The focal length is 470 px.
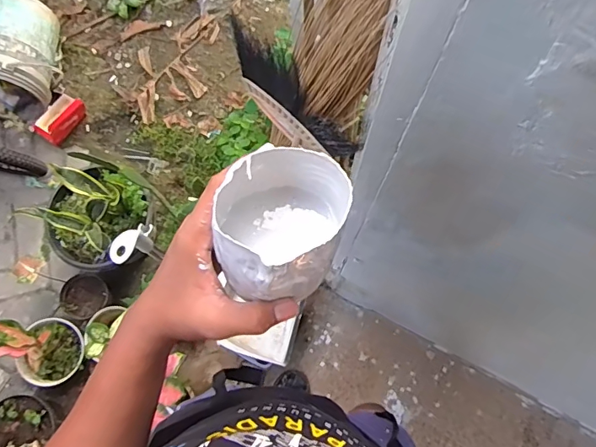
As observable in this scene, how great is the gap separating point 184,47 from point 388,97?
1575 millimetres

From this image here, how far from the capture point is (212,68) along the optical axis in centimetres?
184.1

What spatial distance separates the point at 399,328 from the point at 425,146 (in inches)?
42.48

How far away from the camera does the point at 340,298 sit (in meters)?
1.539

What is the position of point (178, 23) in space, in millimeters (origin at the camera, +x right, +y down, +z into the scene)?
(-483, -806, 1890)

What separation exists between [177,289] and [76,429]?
161 mm

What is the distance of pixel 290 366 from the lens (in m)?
1.487

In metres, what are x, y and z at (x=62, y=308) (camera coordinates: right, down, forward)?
(-0.782, 0.282, 1.543)

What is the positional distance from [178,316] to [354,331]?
1227mm

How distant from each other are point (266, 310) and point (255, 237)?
0.066 m

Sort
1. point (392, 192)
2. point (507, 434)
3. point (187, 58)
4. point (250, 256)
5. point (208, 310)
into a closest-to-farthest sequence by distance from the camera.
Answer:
point (250, 256) → point (208, 310) → point (392, 192) → point (507, 434) → point (187, 58)

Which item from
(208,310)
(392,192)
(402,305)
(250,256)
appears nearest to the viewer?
(250,256)

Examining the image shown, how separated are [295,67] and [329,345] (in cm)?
96.1

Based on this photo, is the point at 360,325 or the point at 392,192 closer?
the point at 392,192

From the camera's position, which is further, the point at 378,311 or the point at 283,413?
the point at 378,311

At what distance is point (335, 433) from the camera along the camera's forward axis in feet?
1.300

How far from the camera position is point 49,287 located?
162.4 centimetres

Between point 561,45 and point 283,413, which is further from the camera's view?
point 283,413

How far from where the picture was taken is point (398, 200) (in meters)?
0.716

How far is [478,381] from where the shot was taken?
4.862ft

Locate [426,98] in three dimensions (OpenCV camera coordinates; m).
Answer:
(0.124, -0.121, 0.464)

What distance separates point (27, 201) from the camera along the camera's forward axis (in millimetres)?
1689

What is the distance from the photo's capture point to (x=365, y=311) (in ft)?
5.045
